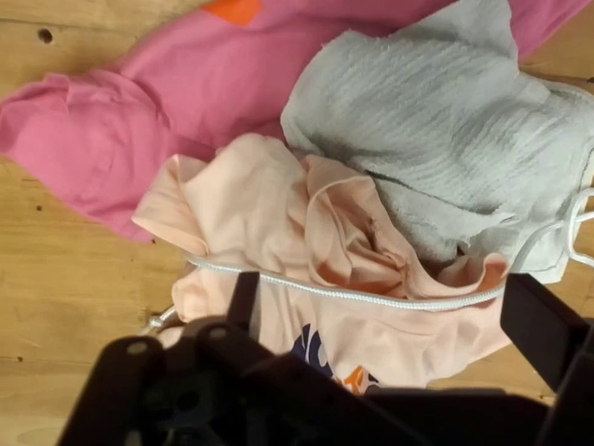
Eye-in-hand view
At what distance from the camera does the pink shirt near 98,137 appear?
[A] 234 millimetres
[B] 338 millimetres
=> B
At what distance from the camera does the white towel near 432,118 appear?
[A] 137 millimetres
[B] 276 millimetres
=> B
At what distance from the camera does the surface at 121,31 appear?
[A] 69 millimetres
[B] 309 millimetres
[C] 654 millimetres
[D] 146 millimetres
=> B
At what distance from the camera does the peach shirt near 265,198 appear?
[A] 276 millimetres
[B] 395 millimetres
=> A
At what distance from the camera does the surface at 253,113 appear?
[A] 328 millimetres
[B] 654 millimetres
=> A
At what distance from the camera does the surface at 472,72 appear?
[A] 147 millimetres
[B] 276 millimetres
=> B
